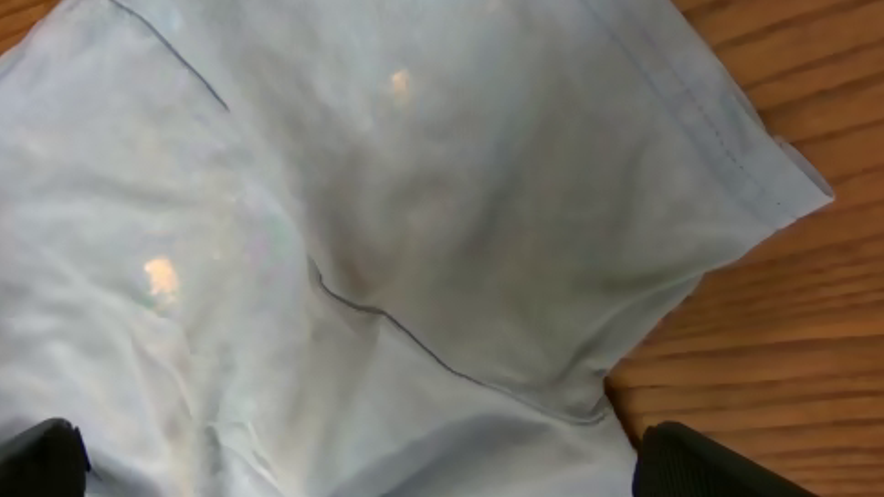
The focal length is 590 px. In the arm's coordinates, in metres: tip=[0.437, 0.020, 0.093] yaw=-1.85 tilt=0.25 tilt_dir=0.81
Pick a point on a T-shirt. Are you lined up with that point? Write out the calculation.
T-shirt: at (289, 229)
Where the gripper would land: (432, 253)
Error right in the image ≈ -0.048 m
Error up in the image ≈ 0.004 m
Image right, in the arm's axes = (cos(yaw), sin(yaw)) = (cos(-1.85), sin(-1.85)) = (-0.276, -0.961)
Image up, in the arm's axes = (-sin(yaw), cos(yaw)) = (0.961, -0.276)
Move = error right × image right + error up × image up = -0.048 × (-0.276, -0.961) + 0.004 × (0.961, -0.276) = (0.017, 0.045) m
Goal = tip + move = (0.437, 0.020) + (0.017, 0.045) = (0.454, 0.065) m
Distance to move = √(0.017² + 0.045²) = 0.048 m
Lined up (within 0.02 m)? 0.048 ≥ 0.02, so no
